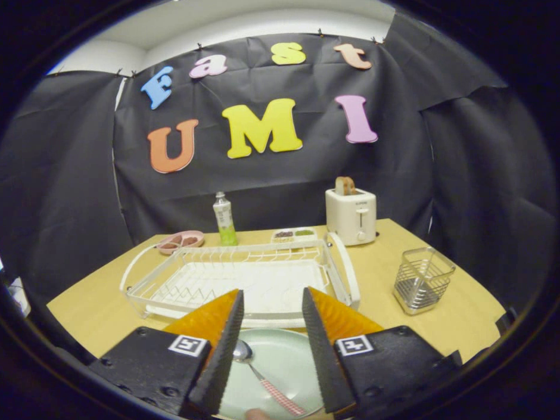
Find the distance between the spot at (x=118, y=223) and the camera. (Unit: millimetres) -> 814 mm.
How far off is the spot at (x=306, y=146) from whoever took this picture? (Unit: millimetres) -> 838 mm.
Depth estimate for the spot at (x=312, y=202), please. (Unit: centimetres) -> 87.3 cm.
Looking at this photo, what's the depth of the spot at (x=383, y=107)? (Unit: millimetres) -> 758 mm.
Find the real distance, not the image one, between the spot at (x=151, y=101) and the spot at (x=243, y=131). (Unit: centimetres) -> 71.1 cm.
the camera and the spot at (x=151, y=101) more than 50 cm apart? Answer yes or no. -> Yes.
